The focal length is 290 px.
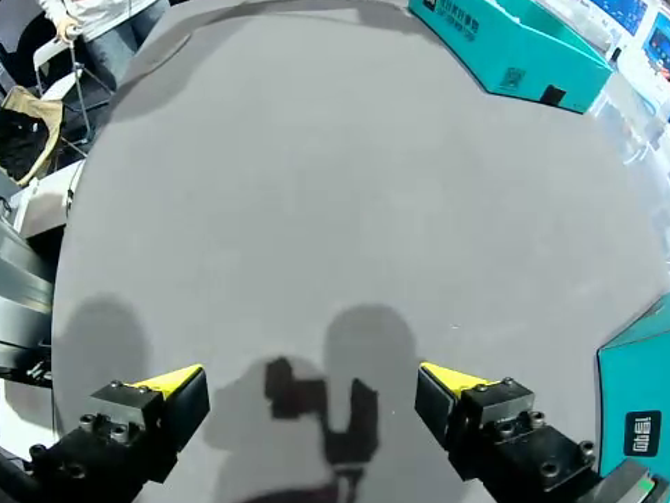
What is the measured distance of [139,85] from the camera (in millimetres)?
363

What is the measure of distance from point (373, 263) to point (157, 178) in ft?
0.833

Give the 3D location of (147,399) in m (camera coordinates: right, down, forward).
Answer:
(-0.050, 0.040, 0.060)

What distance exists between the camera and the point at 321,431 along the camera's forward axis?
197 millimetres

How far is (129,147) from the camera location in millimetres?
303

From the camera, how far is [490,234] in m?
0.272

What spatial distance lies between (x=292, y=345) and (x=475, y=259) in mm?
186

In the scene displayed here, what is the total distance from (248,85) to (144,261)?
0.271 m

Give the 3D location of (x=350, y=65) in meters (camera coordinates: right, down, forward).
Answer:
(0.028, -0.275, 0.373)

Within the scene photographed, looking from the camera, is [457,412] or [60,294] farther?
[60,294]

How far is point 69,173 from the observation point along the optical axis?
545 mm

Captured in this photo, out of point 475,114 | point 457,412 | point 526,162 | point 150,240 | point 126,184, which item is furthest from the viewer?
point 475,114

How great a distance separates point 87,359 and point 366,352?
272mm

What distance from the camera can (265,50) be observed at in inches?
15.34

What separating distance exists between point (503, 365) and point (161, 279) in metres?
0.326

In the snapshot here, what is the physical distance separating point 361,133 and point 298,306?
205 millimetres

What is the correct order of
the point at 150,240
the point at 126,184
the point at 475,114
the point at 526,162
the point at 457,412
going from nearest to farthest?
the point at 457,412, the point at 150,240, the point at 126,184, the point at 526,162, the point at 475,114

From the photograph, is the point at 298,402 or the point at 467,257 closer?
the point at 298,402

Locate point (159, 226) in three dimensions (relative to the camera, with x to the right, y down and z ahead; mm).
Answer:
(-176, -27, 260)

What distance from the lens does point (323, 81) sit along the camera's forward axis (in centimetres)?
35.4

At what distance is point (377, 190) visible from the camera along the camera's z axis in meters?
0.284

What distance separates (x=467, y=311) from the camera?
0.790ft

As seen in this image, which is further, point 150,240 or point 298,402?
point 150,240
